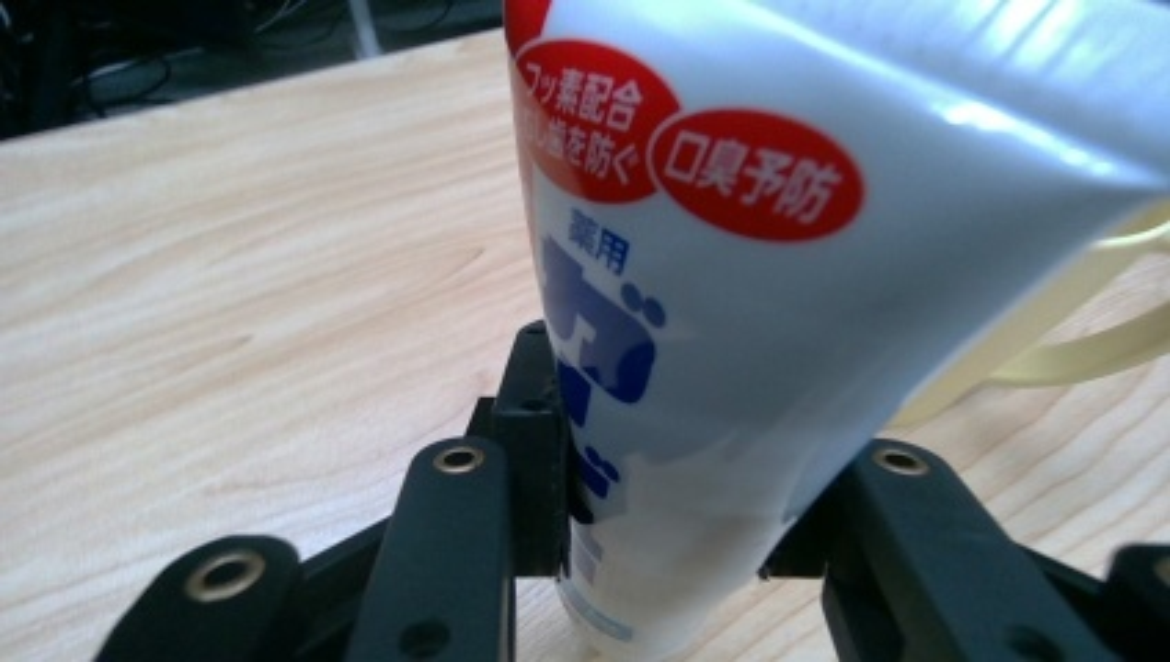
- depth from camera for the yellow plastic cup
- 17 cm
